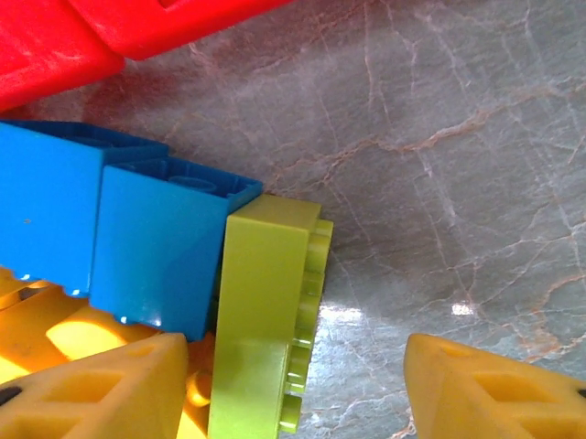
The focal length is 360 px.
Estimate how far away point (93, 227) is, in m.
0.09
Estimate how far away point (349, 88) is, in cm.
10.1
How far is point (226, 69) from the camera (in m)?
0.10
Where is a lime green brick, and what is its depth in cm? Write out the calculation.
Pixel: (265, 311)
Endpoints: (218, 314), (316, 325)
Apparent span = √((316 - 218)² + (325 - 314)²) = 99 px
True span ≈ 2.4 cm
Depth = focal length · true span / apparent span = 360 · 2.4 / 99 = 8.7 cm
